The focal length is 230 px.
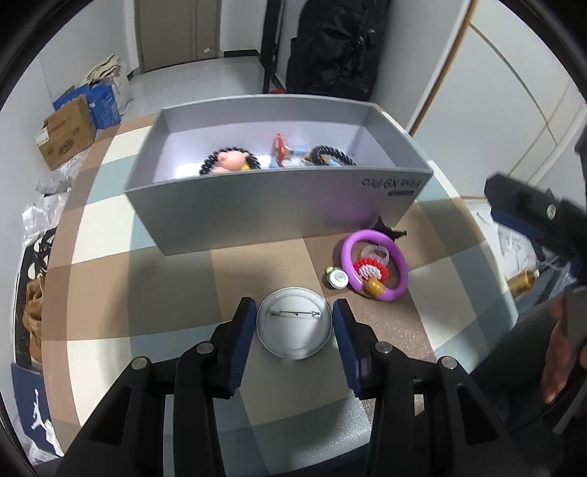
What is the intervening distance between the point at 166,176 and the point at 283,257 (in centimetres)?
10.9

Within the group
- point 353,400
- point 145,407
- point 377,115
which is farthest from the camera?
point 377,115

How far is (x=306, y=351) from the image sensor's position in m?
0.115

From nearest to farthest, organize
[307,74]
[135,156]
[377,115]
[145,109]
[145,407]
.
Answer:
[145,407] < [377,115] < [135,156] < [307,74] < [145,109]

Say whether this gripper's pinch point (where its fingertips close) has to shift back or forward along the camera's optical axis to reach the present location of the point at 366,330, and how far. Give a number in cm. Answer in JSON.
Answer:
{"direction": "back", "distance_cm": 4.4}

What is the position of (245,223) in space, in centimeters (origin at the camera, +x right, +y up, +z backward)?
(-2.7, 1.6, -12.9)

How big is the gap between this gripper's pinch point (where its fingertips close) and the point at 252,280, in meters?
0.030

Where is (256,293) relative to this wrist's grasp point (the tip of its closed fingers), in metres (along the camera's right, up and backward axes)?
(-0.022, 0.009, -0.004)

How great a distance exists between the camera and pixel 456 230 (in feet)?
0.616

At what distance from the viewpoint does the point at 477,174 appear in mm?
602

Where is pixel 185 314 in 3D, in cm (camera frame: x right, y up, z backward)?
(-6.4, -3.8, -12.1)

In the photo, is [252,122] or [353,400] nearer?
[353,400]

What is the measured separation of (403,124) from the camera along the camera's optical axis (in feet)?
1.262

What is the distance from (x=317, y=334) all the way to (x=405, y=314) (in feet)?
0.222

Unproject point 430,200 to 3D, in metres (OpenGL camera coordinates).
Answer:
(0.145, 0.053, -0.203)

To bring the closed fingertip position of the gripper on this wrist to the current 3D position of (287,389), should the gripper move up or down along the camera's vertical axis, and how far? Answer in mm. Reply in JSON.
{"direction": "down", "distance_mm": 42}

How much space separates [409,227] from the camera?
0.586 feet

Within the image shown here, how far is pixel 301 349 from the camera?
115 millimetres

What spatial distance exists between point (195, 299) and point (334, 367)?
92mm

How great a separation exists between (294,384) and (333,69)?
1.765 feet

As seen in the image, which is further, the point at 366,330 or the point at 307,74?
the point at 307,74

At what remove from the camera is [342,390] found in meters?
0.110

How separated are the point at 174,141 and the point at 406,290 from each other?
21.8cm

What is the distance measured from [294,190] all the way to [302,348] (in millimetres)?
84

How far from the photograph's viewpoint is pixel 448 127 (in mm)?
388

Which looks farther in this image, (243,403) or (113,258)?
(113,258)

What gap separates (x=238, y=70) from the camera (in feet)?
4.496
